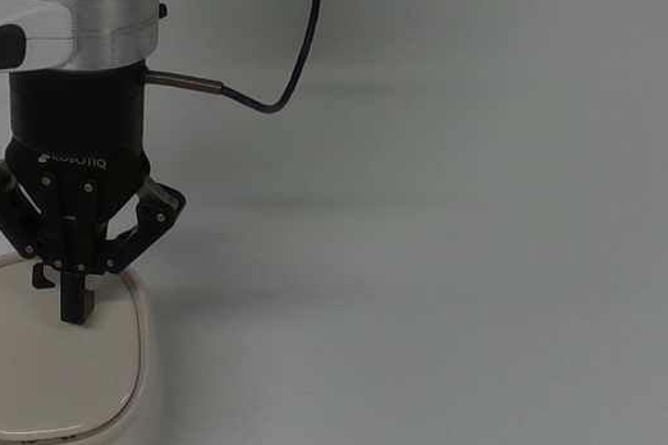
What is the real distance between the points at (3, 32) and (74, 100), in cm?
5.8
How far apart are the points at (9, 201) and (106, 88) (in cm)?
11.6
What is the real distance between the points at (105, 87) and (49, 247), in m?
0.12
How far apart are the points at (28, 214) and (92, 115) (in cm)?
11.5
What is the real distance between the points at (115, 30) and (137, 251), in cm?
14.4
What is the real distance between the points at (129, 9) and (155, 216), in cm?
12.9
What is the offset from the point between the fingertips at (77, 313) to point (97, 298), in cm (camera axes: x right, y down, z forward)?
1.5, -1.1, -1.1
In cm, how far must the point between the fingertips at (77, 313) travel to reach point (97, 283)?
3.1
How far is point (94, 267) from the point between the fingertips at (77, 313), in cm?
4.7
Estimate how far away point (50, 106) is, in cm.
61.0
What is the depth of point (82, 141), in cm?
61.8
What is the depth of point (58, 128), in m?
0.61
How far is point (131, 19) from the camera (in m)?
0.59
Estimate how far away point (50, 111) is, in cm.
61.1
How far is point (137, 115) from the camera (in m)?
0.64
